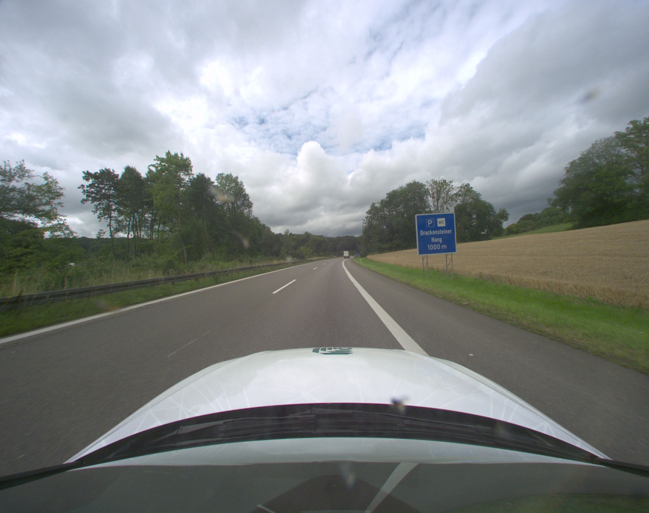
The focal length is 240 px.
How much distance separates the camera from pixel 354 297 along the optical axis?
9.09 metres

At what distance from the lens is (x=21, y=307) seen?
5.71m

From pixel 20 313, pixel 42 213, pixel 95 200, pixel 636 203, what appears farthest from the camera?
pixel 636 203

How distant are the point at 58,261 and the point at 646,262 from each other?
161 ft

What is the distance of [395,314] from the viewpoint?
630 cm

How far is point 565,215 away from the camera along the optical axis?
58.1 metres

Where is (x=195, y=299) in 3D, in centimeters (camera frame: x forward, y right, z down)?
(883, -487, 160)

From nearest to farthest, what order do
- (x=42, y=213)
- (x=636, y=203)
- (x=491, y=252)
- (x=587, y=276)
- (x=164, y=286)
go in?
(x=164, y=286) < (x=587, y=276) < (x=42, y=213) < (x=491, y=252) < (x=636, y=203)

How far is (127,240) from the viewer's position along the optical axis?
1980 inches

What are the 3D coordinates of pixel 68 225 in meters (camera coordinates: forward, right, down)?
(27.52, -29.49, -3.28)

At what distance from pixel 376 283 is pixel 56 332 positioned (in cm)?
1188

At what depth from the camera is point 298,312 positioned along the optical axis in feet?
21.9

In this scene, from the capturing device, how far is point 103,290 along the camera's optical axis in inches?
309

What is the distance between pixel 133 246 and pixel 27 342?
62072mm

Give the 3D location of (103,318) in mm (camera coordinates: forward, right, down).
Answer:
(6368, -5920, 1642)

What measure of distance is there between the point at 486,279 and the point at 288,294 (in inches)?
519

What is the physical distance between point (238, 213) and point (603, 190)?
79251 millimetres

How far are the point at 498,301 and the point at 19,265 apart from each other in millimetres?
39616

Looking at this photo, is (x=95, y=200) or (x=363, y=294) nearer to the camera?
(x=363, y=294)

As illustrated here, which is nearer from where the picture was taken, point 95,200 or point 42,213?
point 42,213

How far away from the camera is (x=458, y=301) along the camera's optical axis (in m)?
7.93

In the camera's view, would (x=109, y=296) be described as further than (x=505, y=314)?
Yes

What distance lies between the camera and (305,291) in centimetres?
1066
